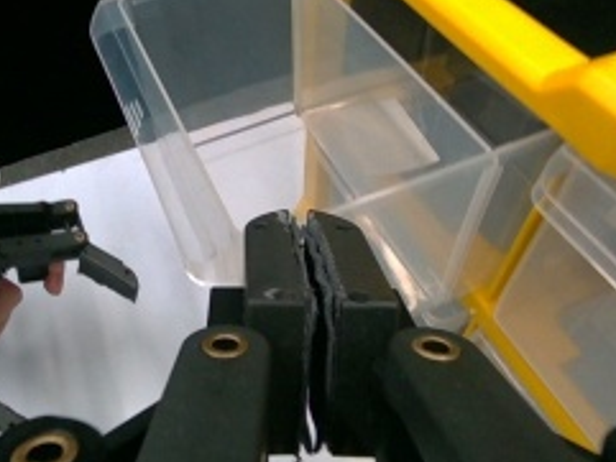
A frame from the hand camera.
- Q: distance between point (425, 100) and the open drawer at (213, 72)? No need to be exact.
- Approximately 96 millimeters
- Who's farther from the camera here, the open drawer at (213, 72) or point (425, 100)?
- The open drawer at (213, 72)
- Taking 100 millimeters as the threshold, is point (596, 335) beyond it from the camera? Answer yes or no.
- Yes
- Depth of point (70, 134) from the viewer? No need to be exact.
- Approximately 1192 millimeters
